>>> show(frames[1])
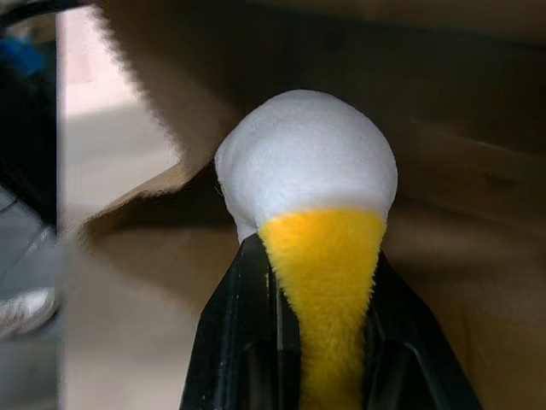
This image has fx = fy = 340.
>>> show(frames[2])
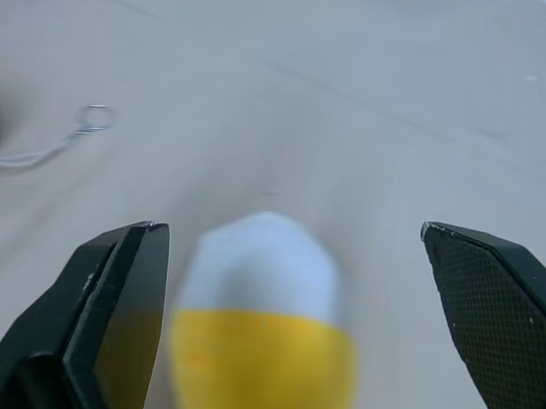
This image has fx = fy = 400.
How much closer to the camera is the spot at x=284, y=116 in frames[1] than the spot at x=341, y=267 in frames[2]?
10.1 cm
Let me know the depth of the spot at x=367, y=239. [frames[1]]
6.2 cm
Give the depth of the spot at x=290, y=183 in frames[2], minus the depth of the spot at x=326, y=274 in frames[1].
15.7 cm
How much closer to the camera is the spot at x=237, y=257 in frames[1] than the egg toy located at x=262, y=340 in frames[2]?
7.6 cm
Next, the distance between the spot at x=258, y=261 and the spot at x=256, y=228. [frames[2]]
2.0 cm
